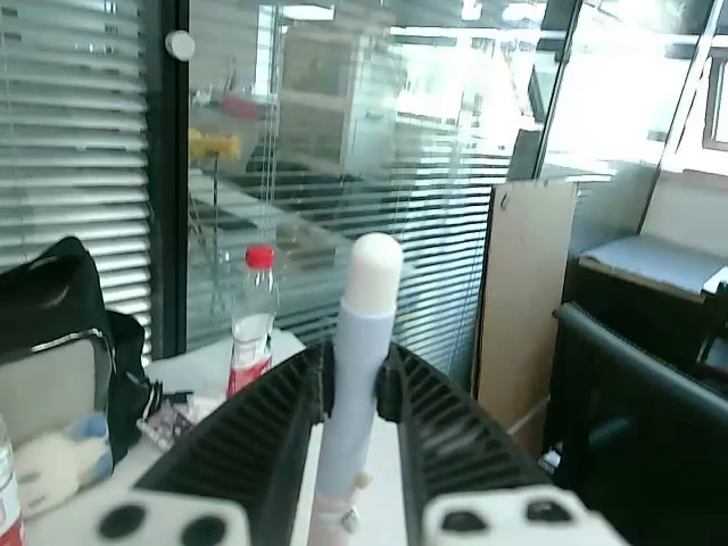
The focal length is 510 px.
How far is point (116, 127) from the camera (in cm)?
63.1
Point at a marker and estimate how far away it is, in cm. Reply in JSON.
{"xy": [371, 274], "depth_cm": 12.6}
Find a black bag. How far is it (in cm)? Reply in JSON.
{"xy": [69, 308], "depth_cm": 45.4}
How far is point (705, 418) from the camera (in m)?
0.48
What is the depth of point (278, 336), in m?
0.84
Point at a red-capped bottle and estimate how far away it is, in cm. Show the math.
Location: (251, 317)
Opposite edges: (232, 319), (271, 323)
Size in the image = sqrt((271 - 232)^2 + (323 - 319)^2) = 39 px
Physical size ≈ 4.5 cm
Distance = focal length * physical size / size in the image = 510 * 4.5 / 39 = 58.8 cm
